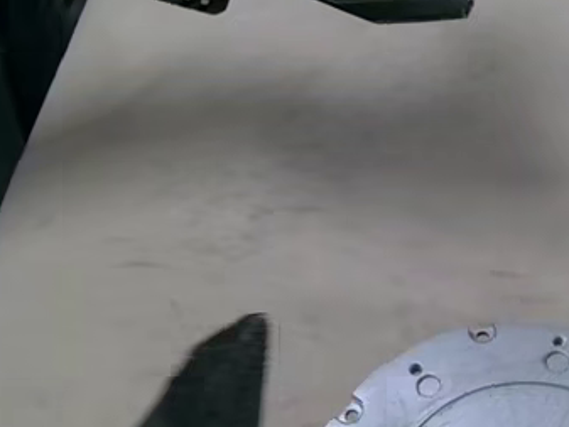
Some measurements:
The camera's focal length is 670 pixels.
> what depth is the spot at (321, 193) at
23.9 cm
> I want to know how far the spot at (390, 176) is from the spot at (171, 186).
8.5 cm
> closer to camera: the spot at (108, 257) or the spot at (362, 417)?
the spot at (362, 417)
> Compute the depth of the spot at (414, 272) in camera coordinates.
20.4 cm
> At what distance from the camera does the spot at (390, 176) appear?
23.7 cm
> Does the gap between the lens and the spot at (161, 407) exceed 6 cm? Return a boolean.
true
